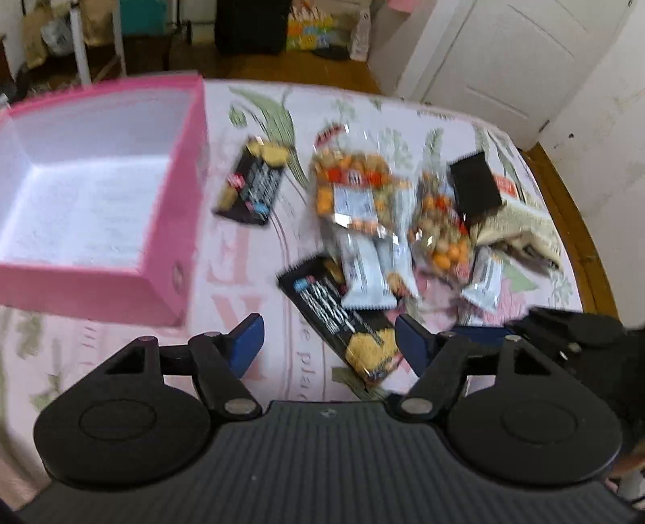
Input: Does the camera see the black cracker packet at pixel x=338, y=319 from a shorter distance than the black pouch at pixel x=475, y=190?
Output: Yes
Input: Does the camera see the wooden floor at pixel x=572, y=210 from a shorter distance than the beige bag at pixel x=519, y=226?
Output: No
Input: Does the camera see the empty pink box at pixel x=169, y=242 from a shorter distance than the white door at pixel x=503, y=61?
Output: Yes
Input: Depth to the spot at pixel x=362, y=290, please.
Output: About 23.9cm from the camera.
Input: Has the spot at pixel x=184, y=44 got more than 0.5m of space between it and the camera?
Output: Yes
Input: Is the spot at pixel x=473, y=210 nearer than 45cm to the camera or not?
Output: Yes
